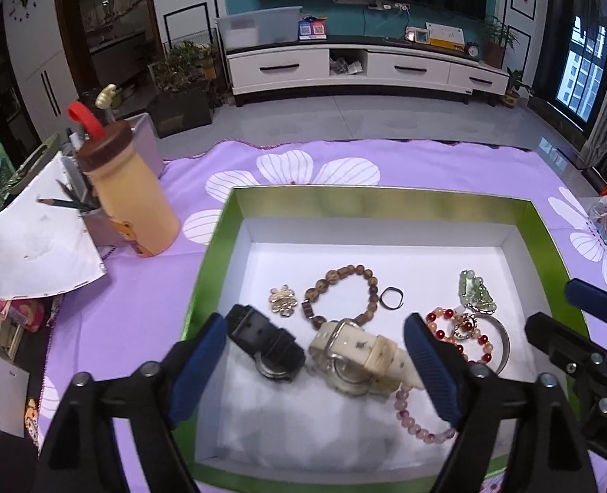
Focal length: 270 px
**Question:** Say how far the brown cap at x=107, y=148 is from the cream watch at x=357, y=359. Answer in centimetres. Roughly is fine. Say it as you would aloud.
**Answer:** twenty-four centimetres

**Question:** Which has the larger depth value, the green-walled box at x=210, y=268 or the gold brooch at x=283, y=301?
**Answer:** the gold brooch

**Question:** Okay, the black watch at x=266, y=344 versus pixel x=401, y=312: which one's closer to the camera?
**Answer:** the black watch at x=266, y=344

